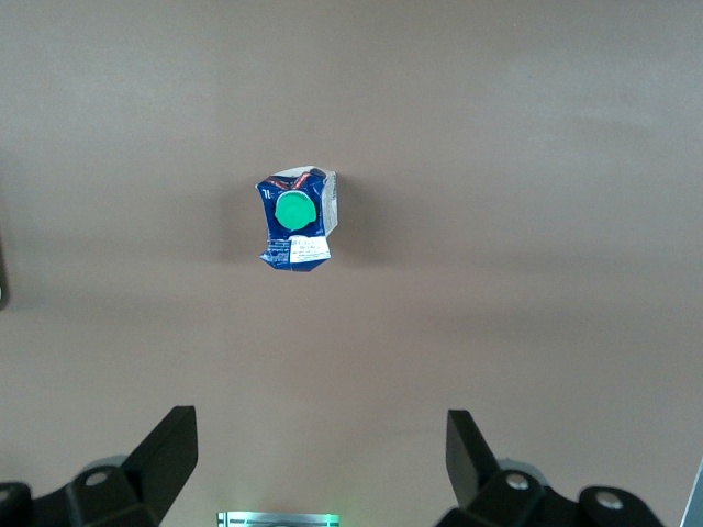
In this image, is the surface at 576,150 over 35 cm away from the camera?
yes
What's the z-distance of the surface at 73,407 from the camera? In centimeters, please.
62.5 cm
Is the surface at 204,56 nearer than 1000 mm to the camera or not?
yes
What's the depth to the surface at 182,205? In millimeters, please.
552 mm
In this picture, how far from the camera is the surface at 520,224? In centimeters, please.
56.7 cm
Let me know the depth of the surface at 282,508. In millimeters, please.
680 mm
